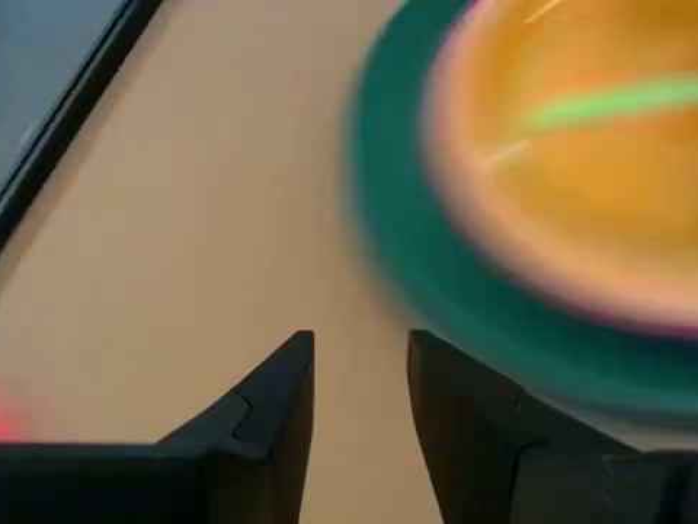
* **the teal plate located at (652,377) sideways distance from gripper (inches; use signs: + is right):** +4.3
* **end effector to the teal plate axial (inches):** 1.8
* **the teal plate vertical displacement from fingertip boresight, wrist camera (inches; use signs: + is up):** -1.5
